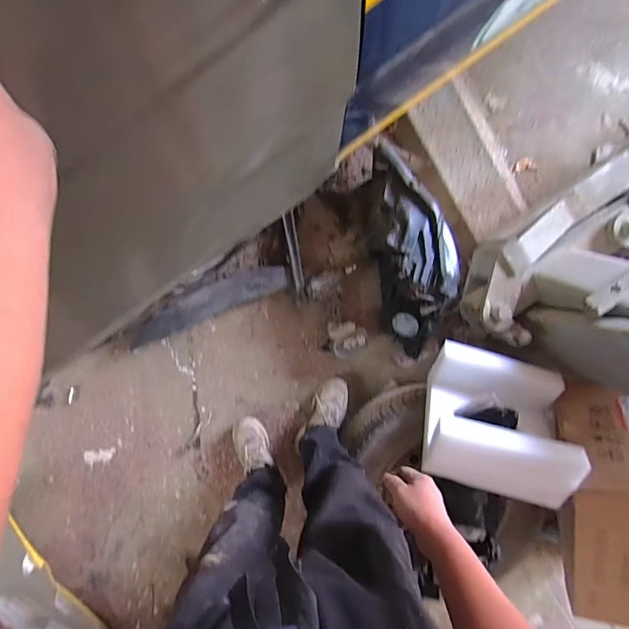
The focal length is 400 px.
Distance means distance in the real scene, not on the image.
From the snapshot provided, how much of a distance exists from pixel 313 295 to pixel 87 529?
1061 mm

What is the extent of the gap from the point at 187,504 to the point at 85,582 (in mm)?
424

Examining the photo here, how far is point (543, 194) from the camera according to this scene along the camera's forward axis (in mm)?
1275

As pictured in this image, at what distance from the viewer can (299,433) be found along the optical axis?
127.5 cm

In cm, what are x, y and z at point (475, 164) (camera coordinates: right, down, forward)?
(49.4, -45.9, 123.1)

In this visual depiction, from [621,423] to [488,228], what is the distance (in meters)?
0.615

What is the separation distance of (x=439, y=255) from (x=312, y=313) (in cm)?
41.2

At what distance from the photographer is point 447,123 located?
1.204 m

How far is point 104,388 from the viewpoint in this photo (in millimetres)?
1224

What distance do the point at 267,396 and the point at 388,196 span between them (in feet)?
2.316

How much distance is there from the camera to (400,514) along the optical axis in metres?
0.594

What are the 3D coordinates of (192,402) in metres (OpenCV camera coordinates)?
(-0.392, 0.280, 1.257)

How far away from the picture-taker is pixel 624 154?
117.3 cm

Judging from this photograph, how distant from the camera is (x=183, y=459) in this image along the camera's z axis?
1271 mm

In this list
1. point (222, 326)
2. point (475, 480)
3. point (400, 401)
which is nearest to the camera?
point (475, 480)

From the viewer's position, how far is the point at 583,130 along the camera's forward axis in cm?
128.7

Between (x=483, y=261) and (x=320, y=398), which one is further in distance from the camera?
(x=320, y=398)

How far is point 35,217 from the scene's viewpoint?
0.249 metres

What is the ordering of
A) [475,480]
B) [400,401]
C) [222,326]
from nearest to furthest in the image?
[475,480] → [400,401] → [222,326]

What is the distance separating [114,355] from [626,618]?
5.439 feet

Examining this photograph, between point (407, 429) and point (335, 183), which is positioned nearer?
point (407, 429)

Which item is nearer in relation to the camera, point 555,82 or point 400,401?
point 400,401

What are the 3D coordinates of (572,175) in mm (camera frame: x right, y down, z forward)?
(820, -443, 1289)
